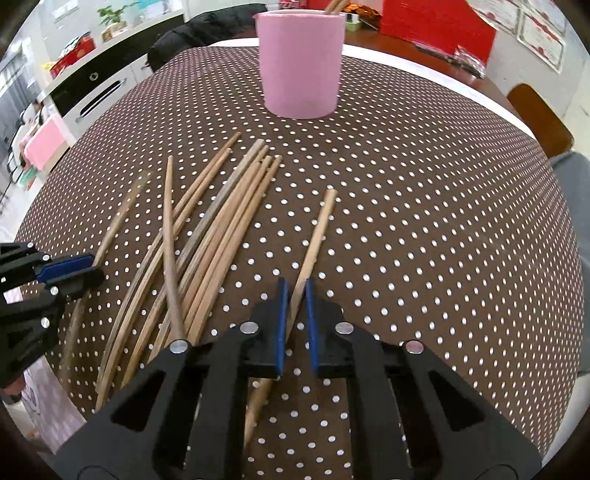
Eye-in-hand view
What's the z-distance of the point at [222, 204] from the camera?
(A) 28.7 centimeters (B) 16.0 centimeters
(B)
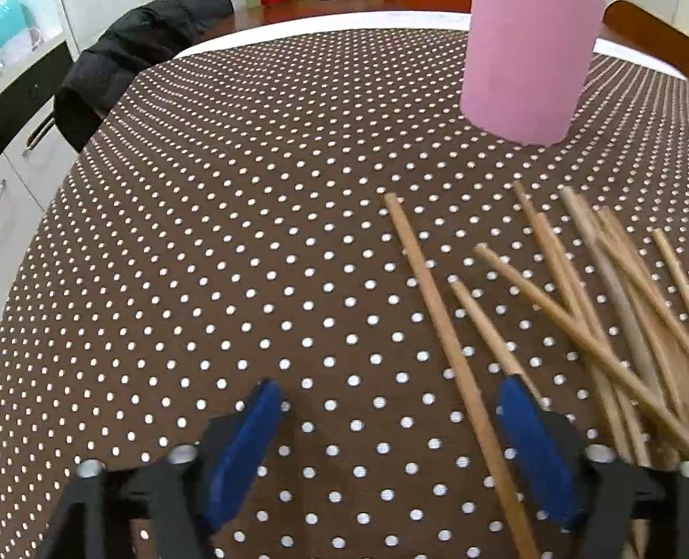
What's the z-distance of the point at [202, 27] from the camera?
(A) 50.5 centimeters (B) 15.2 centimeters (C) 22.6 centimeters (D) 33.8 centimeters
(A)
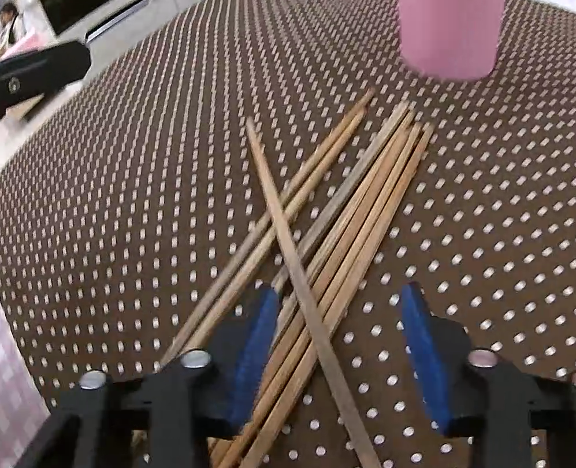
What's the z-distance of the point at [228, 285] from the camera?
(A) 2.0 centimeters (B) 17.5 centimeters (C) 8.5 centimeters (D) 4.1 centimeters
(B)
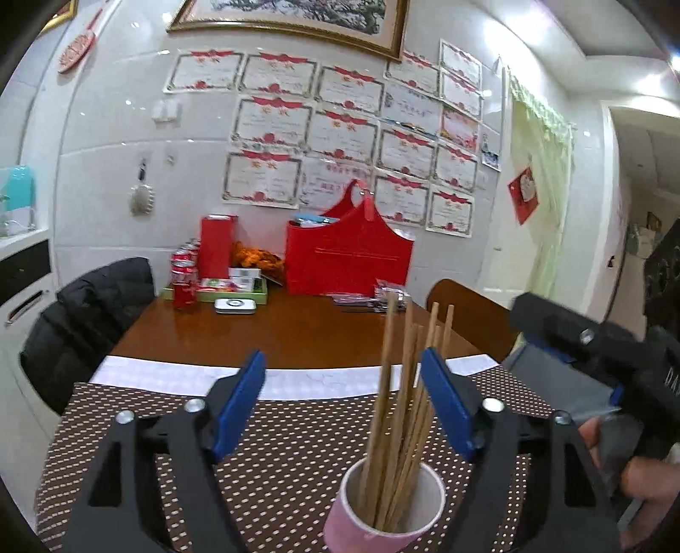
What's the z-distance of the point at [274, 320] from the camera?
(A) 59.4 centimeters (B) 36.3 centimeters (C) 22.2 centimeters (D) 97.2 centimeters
(A)
